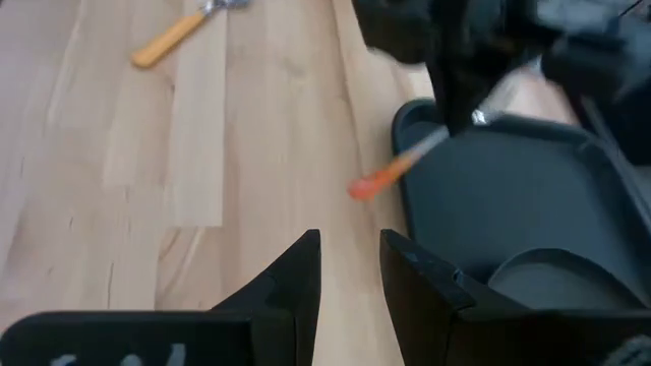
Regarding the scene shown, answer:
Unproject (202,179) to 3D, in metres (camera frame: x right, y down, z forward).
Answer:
(-0.105, -0.005, 0.283)

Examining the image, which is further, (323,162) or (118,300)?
(323,162)

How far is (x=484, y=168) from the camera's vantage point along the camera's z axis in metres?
0.399

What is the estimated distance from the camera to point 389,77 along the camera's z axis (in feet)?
1.367

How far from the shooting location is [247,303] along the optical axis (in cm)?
6.0

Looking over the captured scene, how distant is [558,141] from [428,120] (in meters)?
0.218

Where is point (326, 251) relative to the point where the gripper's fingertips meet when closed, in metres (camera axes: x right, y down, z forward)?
(-0.009, 0.040, 0.181)

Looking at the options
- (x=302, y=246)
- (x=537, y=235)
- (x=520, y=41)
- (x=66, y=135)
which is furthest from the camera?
(x=537, y=235)

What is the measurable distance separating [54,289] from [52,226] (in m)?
0.046

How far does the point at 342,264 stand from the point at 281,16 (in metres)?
0.309

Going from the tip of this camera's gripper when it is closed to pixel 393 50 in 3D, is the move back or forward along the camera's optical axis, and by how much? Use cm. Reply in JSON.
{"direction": "forward", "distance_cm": 5.9}

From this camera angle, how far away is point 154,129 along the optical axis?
0.951 feet

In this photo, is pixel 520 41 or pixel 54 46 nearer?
pixel 520 41

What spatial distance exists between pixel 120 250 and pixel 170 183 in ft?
0.208

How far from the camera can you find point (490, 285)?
28.8 cm

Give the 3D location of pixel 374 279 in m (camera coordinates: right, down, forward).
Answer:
(0.045, 0.084, 0.293)

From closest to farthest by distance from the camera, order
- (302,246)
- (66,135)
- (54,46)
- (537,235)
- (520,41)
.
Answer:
(302,246)
(520,41)
(66,135)
(54,46)
(537,235)

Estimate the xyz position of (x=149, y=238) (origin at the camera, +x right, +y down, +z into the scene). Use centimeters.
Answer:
(-13.4, 4.1, 25.0)

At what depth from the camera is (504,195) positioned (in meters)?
0.389

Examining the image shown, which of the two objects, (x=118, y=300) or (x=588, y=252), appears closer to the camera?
(x=118, y=300)

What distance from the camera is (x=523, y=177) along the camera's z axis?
41.4 centimetres

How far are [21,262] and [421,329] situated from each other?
0.268m

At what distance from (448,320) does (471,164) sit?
369 mm

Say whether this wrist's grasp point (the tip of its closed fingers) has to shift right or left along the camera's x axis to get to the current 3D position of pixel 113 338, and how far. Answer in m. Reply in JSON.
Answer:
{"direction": "left", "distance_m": 0.033}

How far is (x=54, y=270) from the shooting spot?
0.222 meters

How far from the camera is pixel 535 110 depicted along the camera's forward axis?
1.591 feet

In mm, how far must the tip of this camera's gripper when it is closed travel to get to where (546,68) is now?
130
